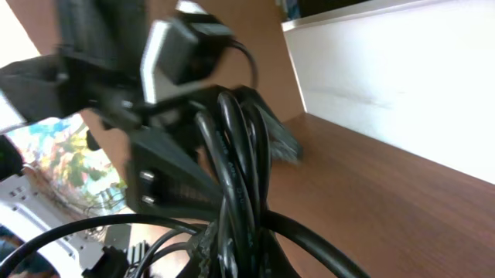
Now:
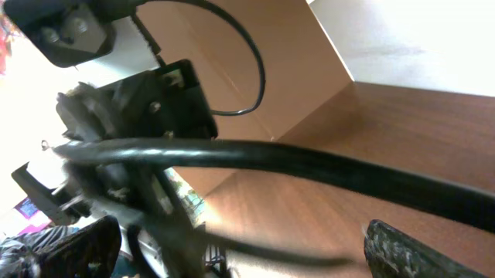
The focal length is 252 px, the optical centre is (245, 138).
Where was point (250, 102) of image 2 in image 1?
hidden
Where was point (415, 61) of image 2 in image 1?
[363, 108]
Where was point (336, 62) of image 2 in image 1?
[295, 91]
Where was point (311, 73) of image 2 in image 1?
[271, 95]
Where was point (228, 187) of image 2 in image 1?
hidden
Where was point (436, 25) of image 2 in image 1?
[386, 83]
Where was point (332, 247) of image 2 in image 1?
hidden
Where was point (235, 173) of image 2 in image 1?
hidden
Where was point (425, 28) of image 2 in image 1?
[377, 83]
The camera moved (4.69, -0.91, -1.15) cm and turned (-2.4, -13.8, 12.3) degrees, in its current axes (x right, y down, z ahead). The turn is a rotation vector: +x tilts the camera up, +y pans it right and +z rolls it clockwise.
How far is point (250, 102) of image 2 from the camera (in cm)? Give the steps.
Match in image 1: hidden, so can't triangulate
Depth by eye ~ 99.3 cm
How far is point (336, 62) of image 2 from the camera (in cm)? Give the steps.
Match in image 1: (295, 91)
Lens distortion: small
Without the rotation = (295, 91) rotated by (2.4, 13.8, -12.3) degrees = (349, 59)
Shift in x = 349 - 336 = 13 px
Pixels from centre = 349 - 245 = 104 px
Depth = (focal length * move right - pixels from centre * move ahead) / shift = (252 * 4.69 - 104 * (-1.15)) / 13 = (1181.88 - (-119.6)) / 13 = 1301.48 / 13 = 100.1 cm
